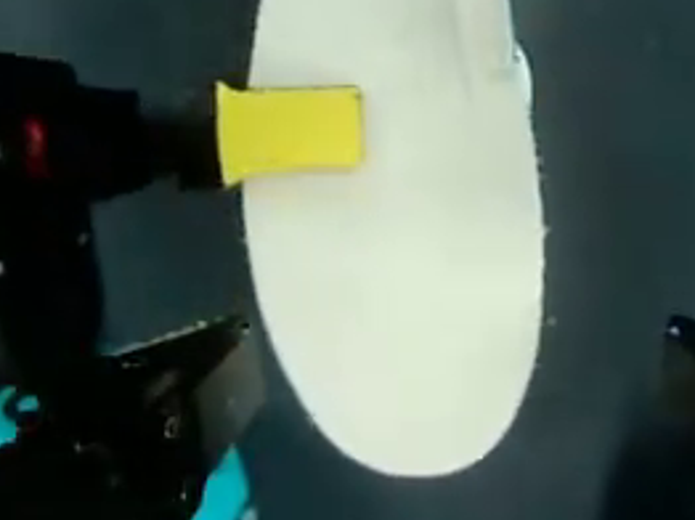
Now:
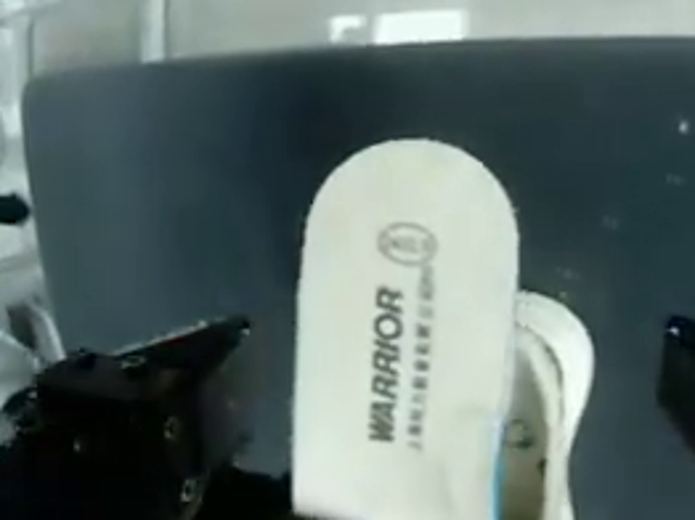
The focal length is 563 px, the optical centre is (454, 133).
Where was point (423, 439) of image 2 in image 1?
out of view
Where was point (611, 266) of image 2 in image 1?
out of view
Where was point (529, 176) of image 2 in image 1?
out of view
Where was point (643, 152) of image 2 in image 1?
out of view
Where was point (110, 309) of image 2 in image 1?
hidden
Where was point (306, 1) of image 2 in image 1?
out of view
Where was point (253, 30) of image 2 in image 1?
out of view
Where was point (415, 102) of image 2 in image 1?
out of view
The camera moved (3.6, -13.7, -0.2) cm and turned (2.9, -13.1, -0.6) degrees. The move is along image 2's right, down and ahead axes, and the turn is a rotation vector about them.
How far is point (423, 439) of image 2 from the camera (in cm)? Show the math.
Same point in image 1: out of view, so can't triangulate
Estimated depth ≈ 15.2 cm
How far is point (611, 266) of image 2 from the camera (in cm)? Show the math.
Same point in image 1: out of view, so can't triangulate
Estimated depth ≈ 28.8 cm
